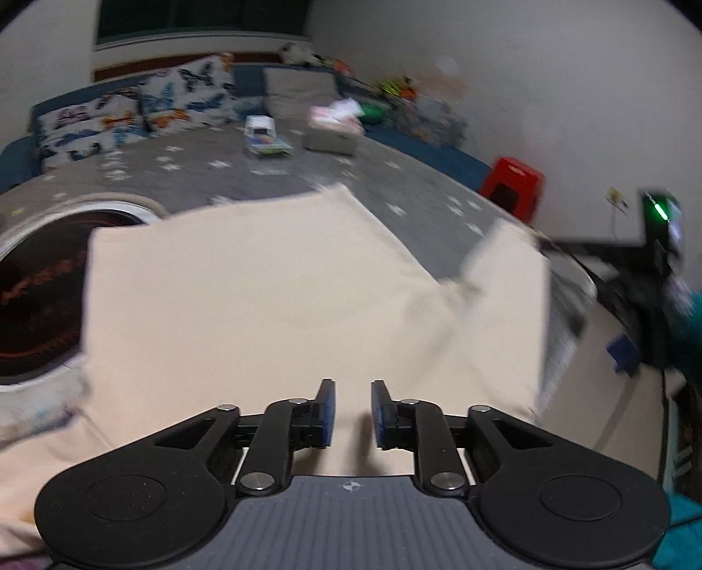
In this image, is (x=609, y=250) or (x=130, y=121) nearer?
(x=609, y=250)

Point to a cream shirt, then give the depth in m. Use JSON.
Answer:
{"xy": [263, 298], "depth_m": 0.224}

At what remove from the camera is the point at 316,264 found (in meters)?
0.261

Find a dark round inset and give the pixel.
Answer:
[39,289]

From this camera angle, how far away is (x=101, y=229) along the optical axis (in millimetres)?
242

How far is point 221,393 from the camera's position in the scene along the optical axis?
0.167 meters

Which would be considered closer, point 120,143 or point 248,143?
point 248,143

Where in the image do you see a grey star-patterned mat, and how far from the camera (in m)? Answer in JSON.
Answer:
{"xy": [395, 184], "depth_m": 0.435}

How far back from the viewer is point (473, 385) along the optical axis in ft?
0.667

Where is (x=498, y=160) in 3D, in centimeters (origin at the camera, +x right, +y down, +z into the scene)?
(80.3, -81.1, 154.1)

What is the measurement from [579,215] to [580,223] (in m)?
0.049

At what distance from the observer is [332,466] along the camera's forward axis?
0.150 m

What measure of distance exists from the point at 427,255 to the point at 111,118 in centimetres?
184.0

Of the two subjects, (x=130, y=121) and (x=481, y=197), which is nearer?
(x=481, y=197)

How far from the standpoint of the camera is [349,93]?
7.118 feet

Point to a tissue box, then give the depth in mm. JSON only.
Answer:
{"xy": [333, 131], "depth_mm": 464}

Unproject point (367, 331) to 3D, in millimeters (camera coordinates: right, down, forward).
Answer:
(10, 17, 222)

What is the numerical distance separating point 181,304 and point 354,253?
0.150 meters

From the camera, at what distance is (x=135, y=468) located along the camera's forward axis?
0.054 meters

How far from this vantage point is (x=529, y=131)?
1572mm

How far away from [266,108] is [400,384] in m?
2.277
